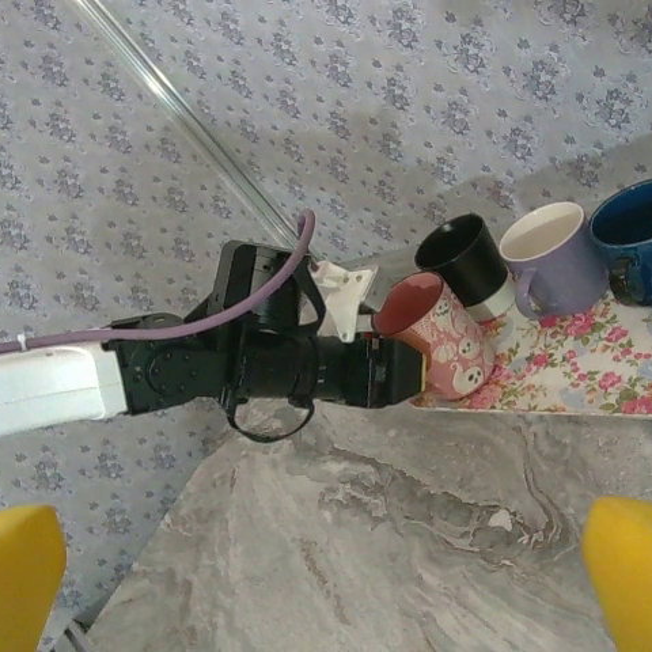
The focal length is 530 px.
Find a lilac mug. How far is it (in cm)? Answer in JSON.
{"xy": [554, 258], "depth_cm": 49.9}
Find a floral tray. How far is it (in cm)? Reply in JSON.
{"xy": [616, 367], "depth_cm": 46.9}
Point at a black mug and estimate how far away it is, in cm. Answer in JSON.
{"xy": [466, 258], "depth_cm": 56.4}
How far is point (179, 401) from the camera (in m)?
0.391
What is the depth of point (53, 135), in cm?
79.3
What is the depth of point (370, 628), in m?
0.450
